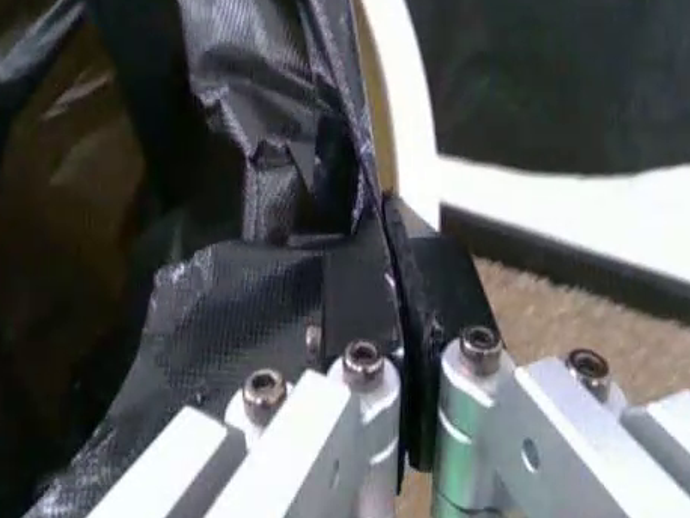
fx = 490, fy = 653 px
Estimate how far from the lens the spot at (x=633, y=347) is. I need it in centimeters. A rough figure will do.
Maybe 52 cm.

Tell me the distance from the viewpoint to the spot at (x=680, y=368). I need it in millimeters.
Maybe 509 mm.

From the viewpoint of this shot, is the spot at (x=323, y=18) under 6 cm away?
No.

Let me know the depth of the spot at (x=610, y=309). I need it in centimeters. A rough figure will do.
Somewhere near 54 cm.

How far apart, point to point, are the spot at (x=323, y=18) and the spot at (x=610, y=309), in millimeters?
roughly 521 mm

